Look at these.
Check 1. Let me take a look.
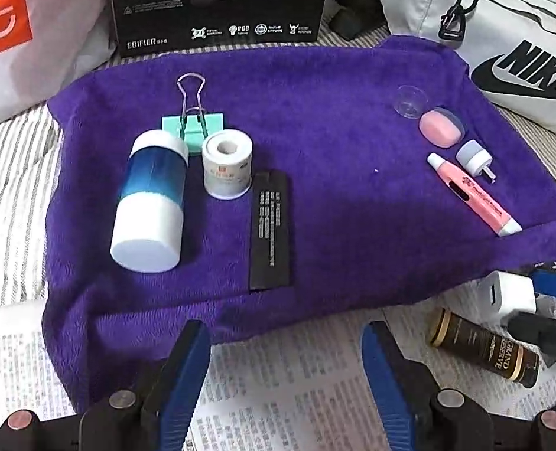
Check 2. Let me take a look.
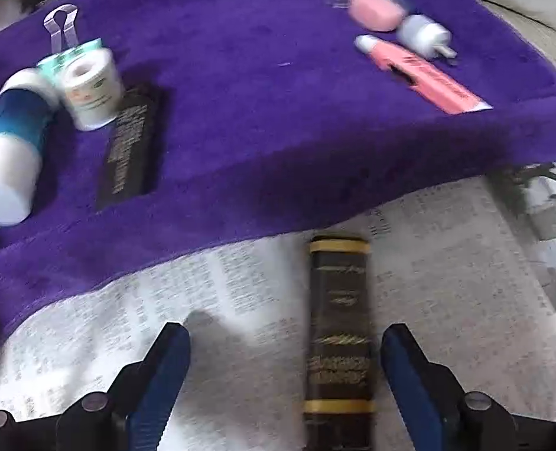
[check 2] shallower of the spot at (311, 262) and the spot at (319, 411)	the spot at (319, 411)
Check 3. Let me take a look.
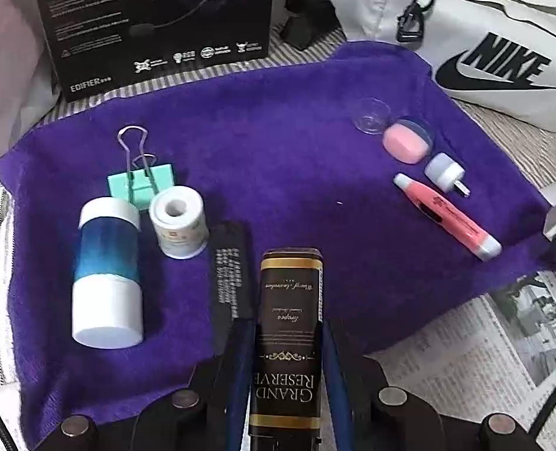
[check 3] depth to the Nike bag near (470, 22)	25.4cm
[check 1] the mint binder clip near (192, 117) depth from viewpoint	22.9cm
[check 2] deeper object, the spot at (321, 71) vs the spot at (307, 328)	the spot at (321, 71)
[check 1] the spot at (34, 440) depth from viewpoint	5.7cm
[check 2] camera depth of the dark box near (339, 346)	11.4cm
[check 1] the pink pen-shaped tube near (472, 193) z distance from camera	22.8cm
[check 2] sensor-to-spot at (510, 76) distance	16.5cm
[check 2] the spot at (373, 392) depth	11.0cm
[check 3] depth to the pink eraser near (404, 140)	25.3cm
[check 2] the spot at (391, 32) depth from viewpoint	19.8cm
